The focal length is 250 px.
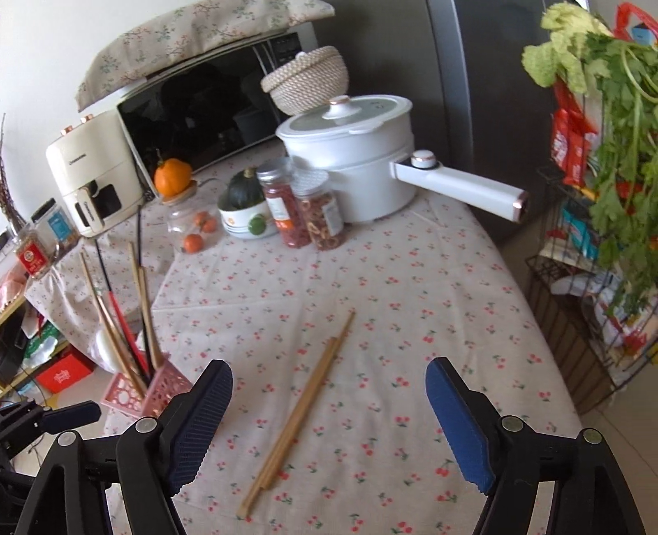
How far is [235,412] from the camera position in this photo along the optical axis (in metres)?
0.324

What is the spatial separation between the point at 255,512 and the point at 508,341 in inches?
12.86

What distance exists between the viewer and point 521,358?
0.908 feet

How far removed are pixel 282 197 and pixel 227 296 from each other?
18.4cm

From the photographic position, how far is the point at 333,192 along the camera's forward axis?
1.517 feet

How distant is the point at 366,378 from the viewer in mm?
321

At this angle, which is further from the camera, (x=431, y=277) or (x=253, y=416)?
(x=431, y=277)

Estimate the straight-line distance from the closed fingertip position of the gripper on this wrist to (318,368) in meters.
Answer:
0.227

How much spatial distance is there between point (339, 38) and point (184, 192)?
2.102 ft

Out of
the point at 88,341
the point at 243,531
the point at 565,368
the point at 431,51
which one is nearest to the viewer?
the point at 243,531

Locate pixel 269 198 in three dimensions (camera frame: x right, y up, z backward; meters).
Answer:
(-0.097, 0.127, -0.473)

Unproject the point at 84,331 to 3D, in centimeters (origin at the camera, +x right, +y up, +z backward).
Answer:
(-76.0, -17.0, -70.3)

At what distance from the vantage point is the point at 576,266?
360 millimetres

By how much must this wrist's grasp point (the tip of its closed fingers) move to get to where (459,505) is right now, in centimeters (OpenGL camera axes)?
(11.1, -16.1, -6.1)

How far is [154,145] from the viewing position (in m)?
0.565

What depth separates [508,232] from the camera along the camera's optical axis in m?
0.810

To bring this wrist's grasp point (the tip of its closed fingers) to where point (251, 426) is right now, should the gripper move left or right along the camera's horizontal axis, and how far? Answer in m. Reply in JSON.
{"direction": "left", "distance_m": 0.089}

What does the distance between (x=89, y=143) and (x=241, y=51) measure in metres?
0.431

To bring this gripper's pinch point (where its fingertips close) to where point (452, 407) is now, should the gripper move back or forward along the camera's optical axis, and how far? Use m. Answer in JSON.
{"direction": "back", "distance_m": 0.041}

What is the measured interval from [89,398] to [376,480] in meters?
1.058

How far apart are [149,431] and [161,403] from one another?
0.786 ft

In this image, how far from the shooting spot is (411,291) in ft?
1.308

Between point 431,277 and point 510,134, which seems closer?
point 431,277

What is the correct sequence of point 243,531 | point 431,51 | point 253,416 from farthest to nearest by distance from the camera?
point 431,51
point 253,416
point 243,531

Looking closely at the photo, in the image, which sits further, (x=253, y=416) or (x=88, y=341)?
(x=88, y=341)

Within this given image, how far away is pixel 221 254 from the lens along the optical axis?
22.69 inches

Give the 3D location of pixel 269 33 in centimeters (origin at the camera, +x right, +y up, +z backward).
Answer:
(-14.1, 56.8, -52.9)
